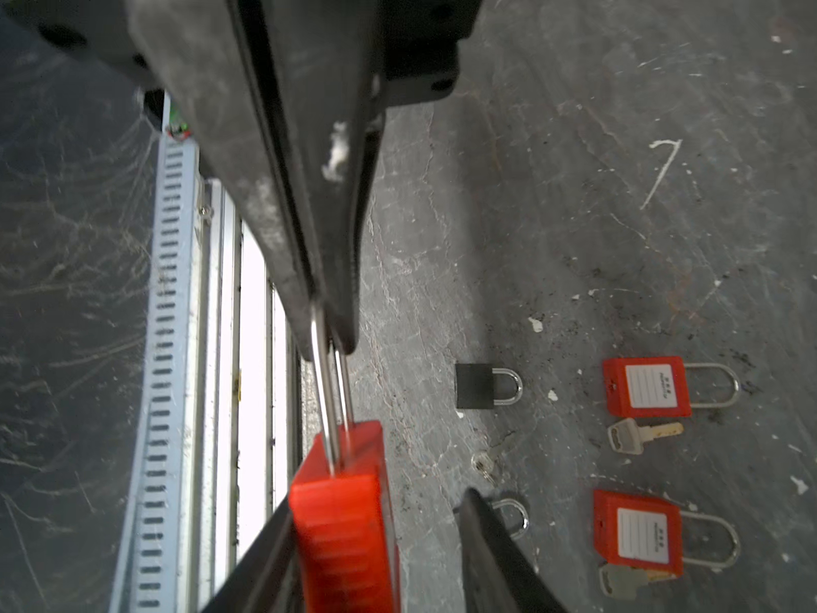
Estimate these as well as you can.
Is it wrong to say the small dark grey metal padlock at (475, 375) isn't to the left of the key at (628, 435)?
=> yes
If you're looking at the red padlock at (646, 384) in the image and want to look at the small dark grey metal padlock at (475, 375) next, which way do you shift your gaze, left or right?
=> left
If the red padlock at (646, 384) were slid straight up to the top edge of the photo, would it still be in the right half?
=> yes
